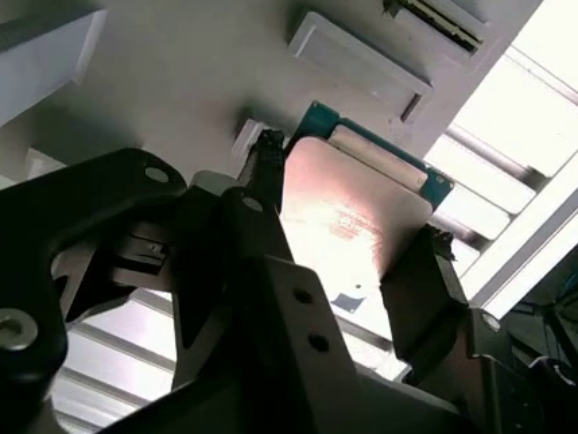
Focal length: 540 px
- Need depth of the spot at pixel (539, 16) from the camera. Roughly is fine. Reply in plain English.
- 21cm or so.
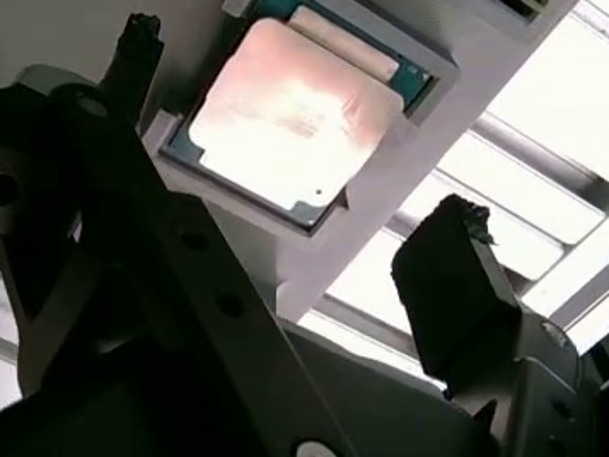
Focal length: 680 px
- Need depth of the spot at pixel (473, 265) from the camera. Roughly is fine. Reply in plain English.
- 13cm or so.
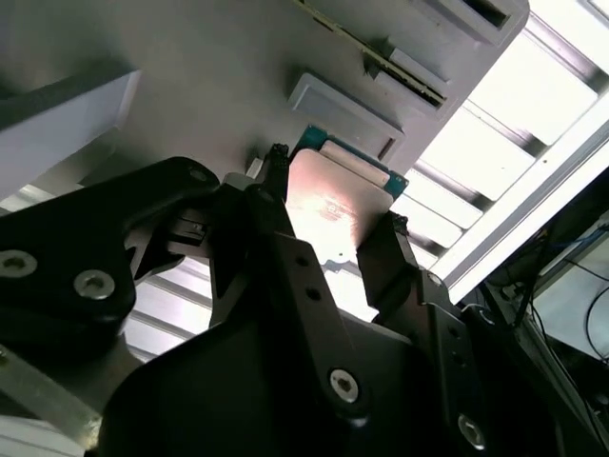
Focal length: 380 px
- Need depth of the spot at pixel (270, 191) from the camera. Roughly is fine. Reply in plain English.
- 11cm or so.
